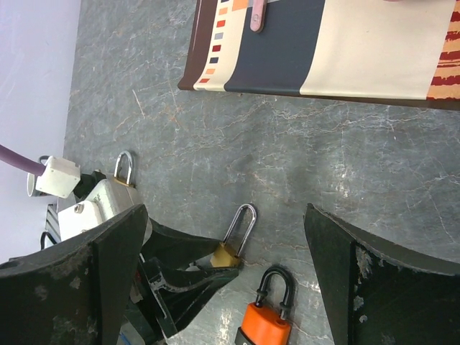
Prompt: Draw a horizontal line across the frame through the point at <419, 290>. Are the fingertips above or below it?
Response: above

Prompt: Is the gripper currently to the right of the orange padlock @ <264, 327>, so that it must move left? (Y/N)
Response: N

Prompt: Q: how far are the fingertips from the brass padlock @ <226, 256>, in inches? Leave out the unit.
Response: 6.0

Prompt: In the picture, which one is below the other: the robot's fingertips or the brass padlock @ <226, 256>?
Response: the brass padlock @ <226, 256>

